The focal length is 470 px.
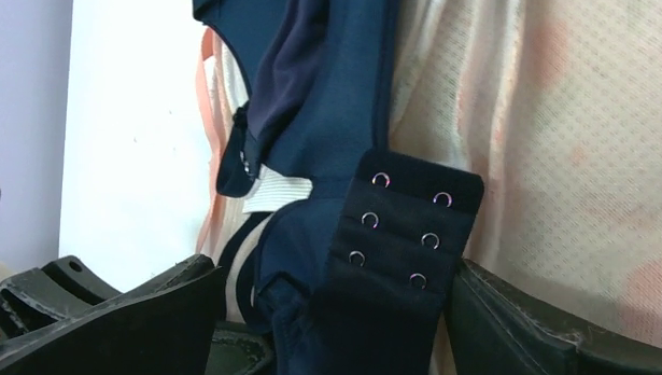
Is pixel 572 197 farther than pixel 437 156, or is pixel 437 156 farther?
pixel 437 156

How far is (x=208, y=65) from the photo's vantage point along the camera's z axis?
31.1 cm

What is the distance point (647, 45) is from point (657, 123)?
23 mm

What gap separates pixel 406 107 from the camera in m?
0.18

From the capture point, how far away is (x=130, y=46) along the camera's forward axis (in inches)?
16.90

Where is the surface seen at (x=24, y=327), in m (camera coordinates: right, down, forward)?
(-0.136, 0.062, 0.204)

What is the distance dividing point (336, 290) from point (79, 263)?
0.577 feet

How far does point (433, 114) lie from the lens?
173 millimetres

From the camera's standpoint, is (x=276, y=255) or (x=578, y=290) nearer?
(x=578, y=290)

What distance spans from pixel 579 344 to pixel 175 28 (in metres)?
0.36

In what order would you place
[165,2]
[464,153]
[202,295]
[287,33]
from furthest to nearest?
1. [165,2]
2. [287,33]
3. [464,153]
4. [202,295]

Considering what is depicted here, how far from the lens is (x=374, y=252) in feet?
0.45

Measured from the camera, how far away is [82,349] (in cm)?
7.4

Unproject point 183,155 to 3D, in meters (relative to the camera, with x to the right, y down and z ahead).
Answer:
(-0.107, -0.023, 0.344)

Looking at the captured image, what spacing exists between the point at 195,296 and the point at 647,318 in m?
0.13

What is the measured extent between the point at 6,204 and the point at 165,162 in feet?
1.17

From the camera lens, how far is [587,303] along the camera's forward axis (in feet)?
0.46

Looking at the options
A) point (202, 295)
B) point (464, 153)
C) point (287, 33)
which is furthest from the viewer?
point (287, 33)

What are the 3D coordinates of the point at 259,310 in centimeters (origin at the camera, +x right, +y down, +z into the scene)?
(-3.3, 5.8, 21.9)

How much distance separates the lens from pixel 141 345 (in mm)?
92

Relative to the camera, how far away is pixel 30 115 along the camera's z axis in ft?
1.93

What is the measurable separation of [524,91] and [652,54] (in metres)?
0.04

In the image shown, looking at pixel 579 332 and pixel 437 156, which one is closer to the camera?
pixel 579 332
